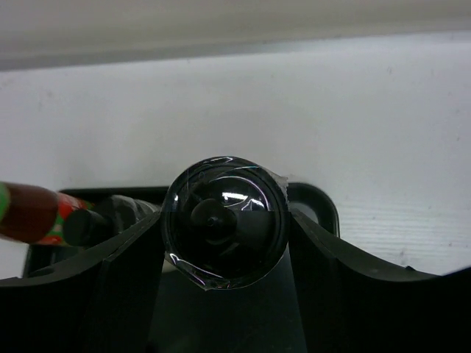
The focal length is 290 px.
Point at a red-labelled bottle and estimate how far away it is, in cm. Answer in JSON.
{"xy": [34, 212], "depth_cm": 24.4}
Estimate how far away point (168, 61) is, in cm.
39.4
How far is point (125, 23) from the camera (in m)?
0.38
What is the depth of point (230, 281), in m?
0.13
